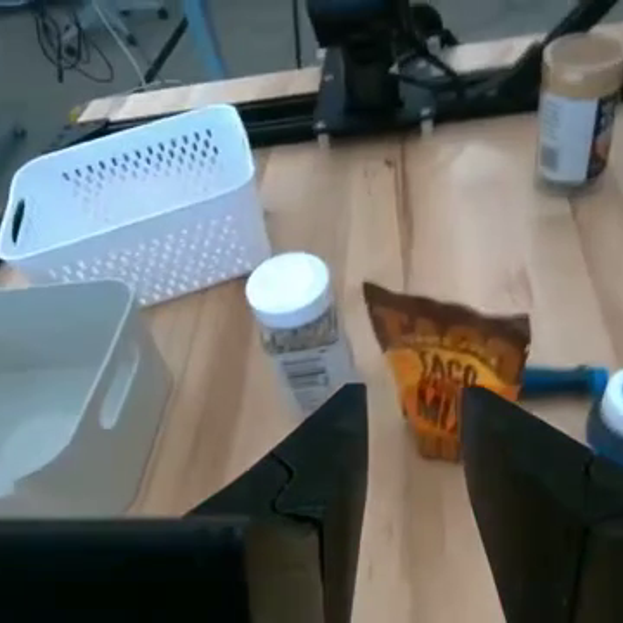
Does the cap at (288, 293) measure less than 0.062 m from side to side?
Yes.
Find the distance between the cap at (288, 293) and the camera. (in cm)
Around 29.1 cm.
